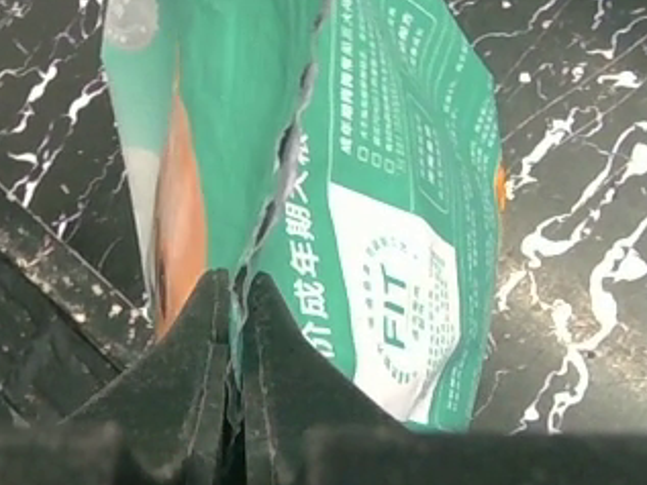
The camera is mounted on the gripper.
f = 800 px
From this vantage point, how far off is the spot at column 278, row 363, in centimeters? About 9.9 centimeters from the camera.
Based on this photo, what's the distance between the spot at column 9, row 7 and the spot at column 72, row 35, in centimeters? Close to 5.7 centimeters.
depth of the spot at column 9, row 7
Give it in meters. Maybe 0.541 meters.
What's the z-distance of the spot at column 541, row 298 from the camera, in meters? Close to 0.463 meters.
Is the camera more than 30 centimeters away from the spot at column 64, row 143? Yep.
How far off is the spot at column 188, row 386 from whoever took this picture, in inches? Roughly 3.6 inches from the viewpoint.
